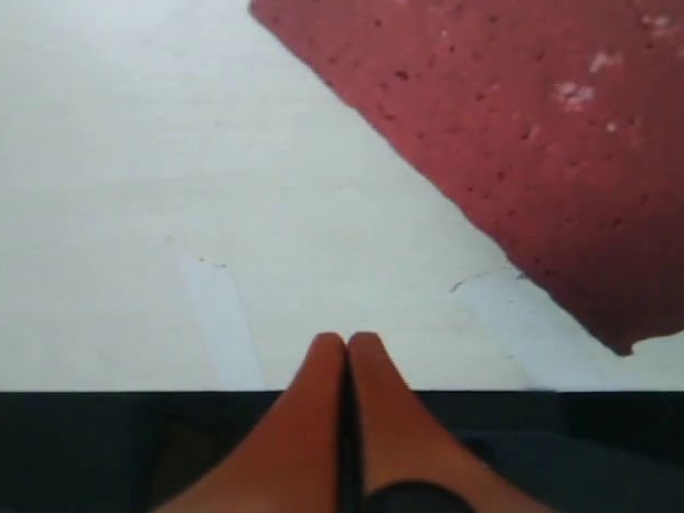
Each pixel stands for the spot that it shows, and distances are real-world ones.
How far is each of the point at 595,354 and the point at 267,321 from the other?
0.389 ft

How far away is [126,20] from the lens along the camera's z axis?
0.525 ft

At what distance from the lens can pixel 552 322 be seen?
7.44 inches

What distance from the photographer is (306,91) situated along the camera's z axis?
0.161m

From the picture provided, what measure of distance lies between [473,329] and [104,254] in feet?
0.461

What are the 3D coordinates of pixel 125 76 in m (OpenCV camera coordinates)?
(-0.068, -0.057, 0.169)

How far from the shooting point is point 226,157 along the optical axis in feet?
0.581

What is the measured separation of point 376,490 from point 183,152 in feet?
0.466

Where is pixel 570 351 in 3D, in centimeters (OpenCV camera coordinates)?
(8.0, 3.3, 19.4)

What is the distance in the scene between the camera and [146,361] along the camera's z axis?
234mm

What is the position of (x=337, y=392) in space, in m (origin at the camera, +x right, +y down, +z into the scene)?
(-0.001, 0.022, 0.091)

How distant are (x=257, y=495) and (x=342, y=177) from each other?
0.402ft

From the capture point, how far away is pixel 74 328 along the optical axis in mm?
230

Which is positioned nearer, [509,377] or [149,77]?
[149,77]

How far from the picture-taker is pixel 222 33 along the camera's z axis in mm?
157

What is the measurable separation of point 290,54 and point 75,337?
15.5 cm

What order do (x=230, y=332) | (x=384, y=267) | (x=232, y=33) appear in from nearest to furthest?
(x=232, y=33), (x=384, y=267), (x=230, y=332)

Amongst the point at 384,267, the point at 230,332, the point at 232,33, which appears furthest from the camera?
the point at 230,332

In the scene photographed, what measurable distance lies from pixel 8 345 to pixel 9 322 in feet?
0.045

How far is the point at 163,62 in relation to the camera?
0.165m

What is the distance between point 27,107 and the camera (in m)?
0.181

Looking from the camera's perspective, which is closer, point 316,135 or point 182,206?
point 316,135
